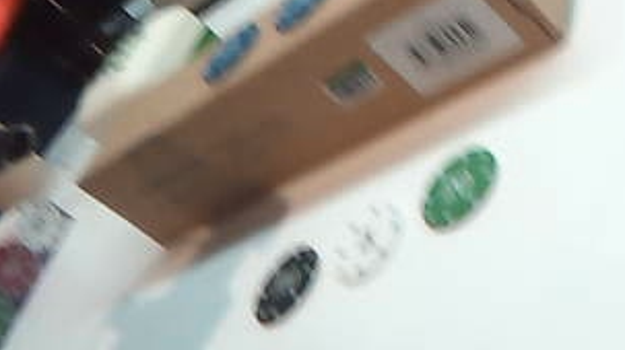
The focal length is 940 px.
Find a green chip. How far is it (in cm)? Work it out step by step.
Pixel: (463, 184)
Edges: (426, 221), (492, 156)
Apparent span = sqrt((492 - 426)^2 + (221 - 156)^2) = 93 px
True span: about 3.7 cm
Depth = focal length * true span / apparent span = 940 * 3.7 / 93 = 37.4 cm
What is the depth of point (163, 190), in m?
0.52
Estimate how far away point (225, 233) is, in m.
0.51
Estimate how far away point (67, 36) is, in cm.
100.4
